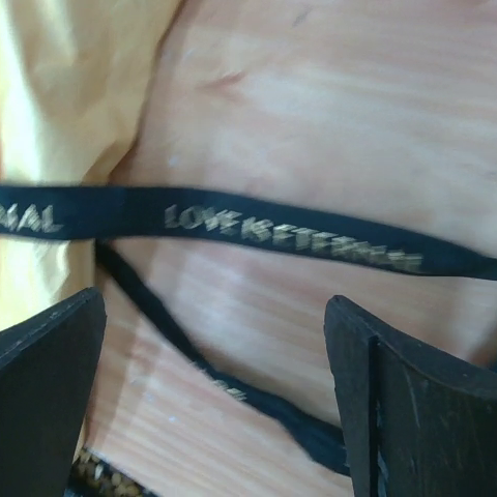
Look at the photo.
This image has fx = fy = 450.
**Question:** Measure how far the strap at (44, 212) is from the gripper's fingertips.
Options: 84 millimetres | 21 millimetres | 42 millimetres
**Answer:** 84 millimetres

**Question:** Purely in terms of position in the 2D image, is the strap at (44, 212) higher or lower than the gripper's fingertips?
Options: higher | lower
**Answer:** higher

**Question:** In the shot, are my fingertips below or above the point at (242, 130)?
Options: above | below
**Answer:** below

